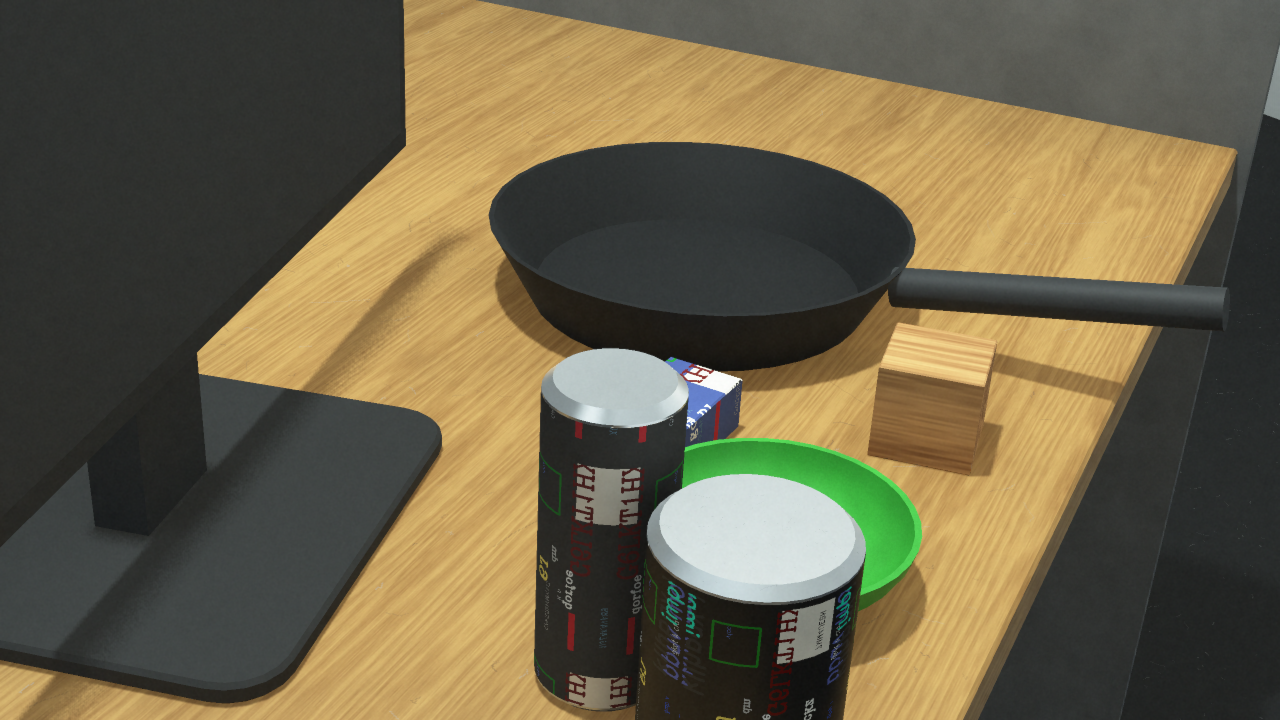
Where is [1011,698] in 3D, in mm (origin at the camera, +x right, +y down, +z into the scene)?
(331, 302, 1516)

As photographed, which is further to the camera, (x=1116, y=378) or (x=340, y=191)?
(x=1116, y=378)

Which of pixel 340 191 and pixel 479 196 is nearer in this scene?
pixel 340 191

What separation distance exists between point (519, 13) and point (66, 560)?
0.830 meters

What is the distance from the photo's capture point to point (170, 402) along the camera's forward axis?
723mm

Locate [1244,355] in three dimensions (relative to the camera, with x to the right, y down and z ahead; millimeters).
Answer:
(823, -6, 2316)

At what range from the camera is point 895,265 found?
94.2cm

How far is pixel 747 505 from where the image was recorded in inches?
22.96

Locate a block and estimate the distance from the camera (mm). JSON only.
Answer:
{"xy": [931, 398], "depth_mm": 804}

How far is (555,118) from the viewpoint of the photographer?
1.216 meters

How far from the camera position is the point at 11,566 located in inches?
27.49

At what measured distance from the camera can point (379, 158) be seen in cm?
89.9

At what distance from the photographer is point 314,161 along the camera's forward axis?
2.662 feet

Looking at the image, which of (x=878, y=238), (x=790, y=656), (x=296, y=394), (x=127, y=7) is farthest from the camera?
(x=878, y=238)

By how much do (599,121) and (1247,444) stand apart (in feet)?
3.982

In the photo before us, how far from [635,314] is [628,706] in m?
0.265

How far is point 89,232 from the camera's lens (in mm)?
615

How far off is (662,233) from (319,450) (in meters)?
0.321
